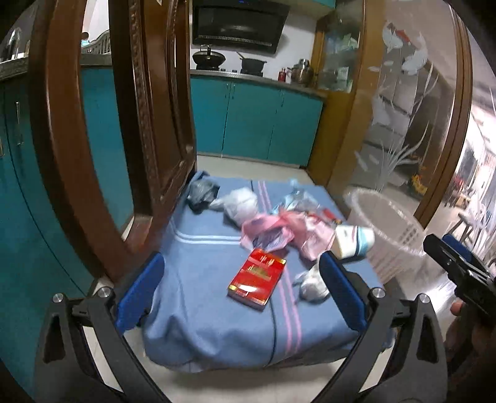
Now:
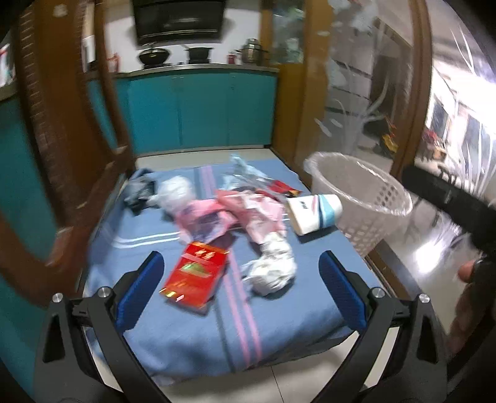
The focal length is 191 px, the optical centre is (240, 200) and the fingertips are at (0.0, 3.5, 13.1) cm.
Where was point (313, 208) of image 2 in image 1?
[353, 237]
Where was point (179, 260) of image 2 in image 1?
[244, 262]
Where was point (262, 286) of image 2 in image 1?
[313, 292]
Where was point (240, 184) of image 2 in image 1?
[297, 206]
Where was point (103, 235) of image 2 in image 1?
[169, 228]
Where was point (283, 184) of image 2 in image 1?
[330, 212]
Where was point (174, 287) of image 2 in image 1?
[240, 285]
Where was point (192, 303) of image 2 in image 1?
[253, 300]
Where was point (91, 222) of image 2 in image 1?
[165, 214]
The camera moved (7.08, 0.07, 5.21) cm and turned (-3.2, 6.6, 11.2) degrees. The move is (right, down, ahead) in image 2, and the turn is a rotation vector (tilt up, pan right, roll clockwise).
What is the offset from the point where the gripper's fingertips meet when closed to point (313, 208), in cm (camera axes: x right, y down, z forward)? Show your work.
Same point in image 1: (353, 237)
Lens distortion: too large to triangulate
Depth by eye ≈ 29.5 cm
Right of the camera ≈ 12.0 cm
Down from the camera ≈ 1.4 cm
From the fingertips = (right, down, depth) - fingertips = (12.0, 1.4, 29.5) - (0.0, 3.5, 13.1) = (12.0, -2.1, 16.4) cm
Would the fingertips close on that exact spot? no
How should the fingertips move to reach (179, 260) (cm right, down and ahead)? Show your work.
Same point in image 1: (244, 262)
Lens distortion: too large to triangulate
Depth by eye ≈ 22.7 cm
Right of the camera ≈ -7.8 cm
Down from the camera ≈ 7.7 cm
From the fingertips = (right, down, depth) - fingertips = (-7.8, 7.7, 22.7) - (0.0, 3.5, 13.1) = (-7.8, 4.2, 9.6) cm
Would the fingertips close on that exact spot? no
